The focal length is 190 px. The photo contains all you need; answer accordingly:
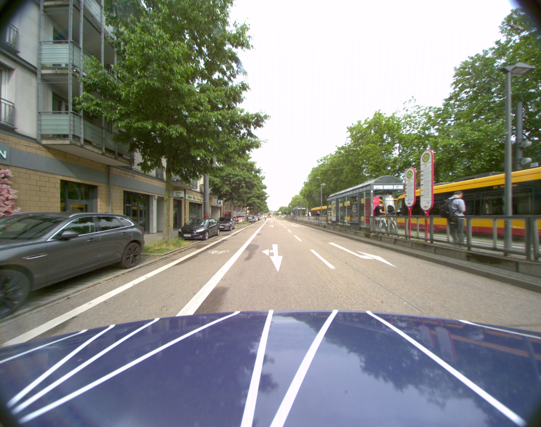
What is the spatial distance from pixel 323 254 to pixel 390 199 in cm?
1551

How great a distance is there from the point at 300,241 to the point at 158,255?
7.54 meters

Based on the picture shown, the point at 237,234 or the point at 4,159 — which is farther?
the point at 237,234

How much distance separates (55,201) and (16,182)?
132cm

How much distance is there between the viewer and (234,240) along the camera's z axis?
1295 centimetres

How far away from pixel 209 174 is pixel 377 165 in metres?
27.8

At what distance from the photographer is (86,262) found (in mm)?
4275

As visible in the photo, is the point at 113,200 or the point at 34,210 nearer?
the point at 34,210

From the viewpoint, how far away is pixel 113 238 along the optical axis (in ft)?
16.8

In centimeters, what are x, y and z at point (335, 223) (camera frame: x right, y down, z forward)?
(546, 66, 1616)

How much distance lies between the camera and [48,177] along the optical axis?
7650mm

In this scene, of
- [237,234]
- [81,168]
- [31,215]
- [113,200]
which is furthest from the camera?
[237,234]

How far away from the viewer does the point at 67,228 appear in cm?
408

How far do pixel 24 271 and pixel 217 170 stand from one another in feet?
30.2

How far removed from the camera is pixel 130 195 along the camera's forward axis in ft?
47.9

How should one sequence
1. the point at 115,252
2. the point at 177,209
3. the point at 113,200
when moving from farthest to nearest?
the point at 177,209
the point at 113,200
the point at 115,252

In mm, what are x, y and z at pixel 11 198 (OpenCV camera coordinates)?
(-8719, -582, 6375)

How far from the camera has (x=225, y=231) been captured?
65.6 feet

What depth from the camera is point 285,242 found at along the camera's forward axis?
11818 millimetres

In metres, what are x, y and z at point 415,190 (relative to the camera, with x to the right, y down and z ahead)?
(5.56, -0.96, 7.34)

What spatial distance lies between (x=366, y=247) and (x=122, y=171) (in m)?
14.5

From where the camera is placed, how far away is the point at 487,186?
32.2 ft

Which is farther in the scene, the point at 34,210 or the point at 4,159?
the point at 34,210
